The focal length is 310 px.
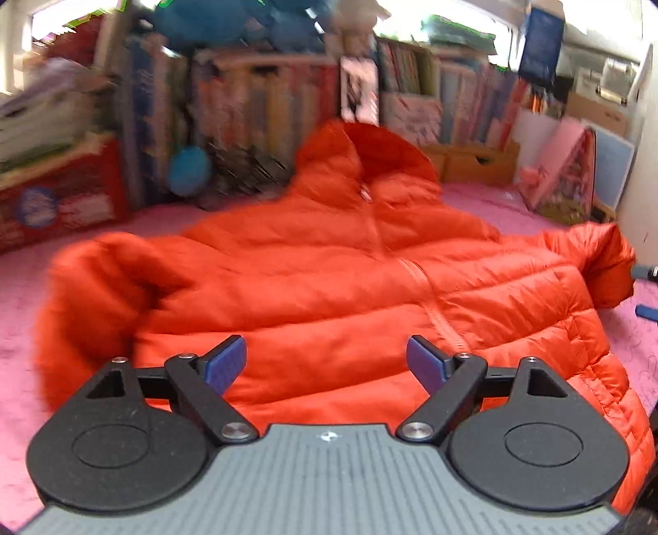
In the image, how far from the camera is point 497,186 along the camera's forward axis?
2.109 ft

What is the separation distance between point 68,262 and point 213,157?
33.5cm

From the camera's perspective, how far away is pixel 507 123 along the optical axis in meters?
0.61

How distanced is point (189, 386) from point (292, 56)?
0.51m

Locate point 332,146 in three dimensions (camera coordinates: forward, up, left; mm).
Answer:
(403, 166, -7)

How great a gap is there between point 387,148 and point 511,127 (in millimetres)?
442

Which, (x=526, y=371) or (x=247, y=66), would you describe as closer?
(x=526, y=371)

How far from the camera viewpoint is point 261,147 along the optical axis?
500 mm

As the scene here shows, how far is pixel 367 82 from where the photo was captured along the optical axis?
1.599 feet

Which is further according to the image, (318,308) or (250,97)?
(250,97)

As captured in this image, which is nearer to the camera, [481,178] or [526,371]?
[526,371]

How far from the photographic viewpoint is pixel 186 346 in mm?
184

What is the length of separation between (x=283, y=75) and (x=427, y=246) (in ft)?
1.18

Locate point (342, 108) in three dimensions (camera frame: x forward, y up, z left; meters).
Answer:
(0.489, 0.278, -0.026)

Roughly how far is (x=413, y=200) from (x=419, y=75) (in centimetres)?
36.5

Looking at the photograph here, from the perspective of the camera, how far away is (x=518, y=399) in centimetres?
6.4

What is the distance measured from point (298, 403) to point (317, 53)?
20.66 inches

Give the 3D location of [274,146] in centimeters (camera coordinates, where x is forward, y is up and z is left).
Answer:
(50.7, 21.1, 9.4)

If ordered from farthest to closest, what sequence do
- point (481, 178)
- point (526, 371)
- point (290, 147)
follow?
point (481, 178)
point (290, 147)
point (526, 371)

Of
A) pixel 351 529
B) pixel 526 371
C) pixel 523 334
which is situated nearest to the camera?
pixel 351 529

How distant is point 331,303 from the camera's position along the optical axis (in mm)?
211

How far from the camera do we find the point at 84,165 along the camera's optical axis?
13.18 inches

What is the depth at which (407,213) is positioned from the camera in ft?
1.15
